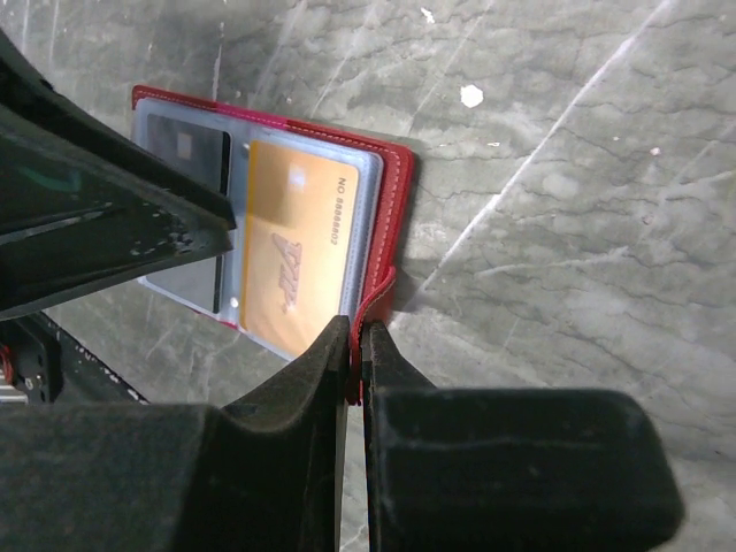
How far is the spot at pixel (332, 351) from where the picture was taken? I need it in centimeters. Somewhere near 11.2 centimeters.
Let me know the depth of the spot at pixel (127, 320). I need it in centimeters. Looks like 28.2 centimeters.
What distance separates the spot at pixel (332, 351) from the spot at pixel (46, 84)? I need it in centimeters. approx 15.6 centimeters
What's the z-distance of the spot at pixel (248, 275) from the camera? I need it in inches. Around 7.7 inches.
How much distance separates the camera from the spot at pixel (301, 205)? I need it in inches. That's 6.8 inches.
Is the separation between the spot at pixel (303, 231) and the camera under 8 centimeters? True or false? False
